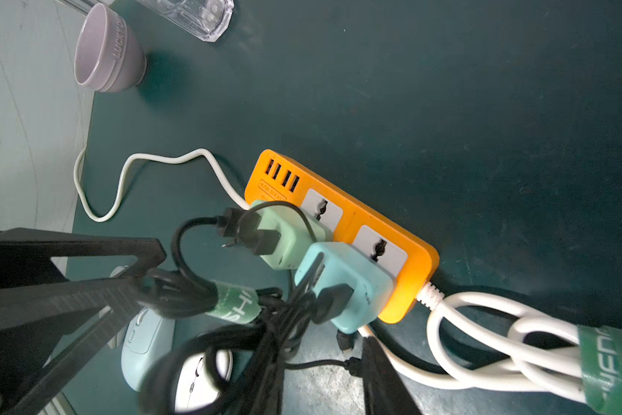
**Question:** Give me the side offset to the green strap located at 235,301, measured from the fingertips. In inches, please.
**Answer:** About 1.6 in left, I think.

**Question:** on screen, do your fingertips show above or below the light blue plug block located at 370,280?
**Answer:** The fingertips appear below the light blue plug block located at 370,280 in the image.

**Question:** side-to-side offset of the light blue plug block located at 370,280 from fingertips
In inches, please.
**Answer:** It comes to 1.1 in right.

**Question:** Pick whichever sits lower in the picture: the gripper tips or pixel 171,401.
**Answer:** Pixel 171,401 is lower in the picture.

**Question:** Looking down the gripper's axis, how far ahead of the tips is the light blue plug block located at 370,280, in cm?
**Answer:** Estimated 4.0 cm.

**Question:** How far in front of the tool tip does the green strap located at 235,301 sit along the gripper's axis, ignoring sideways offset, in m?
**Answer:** Around 0.023 m forward.

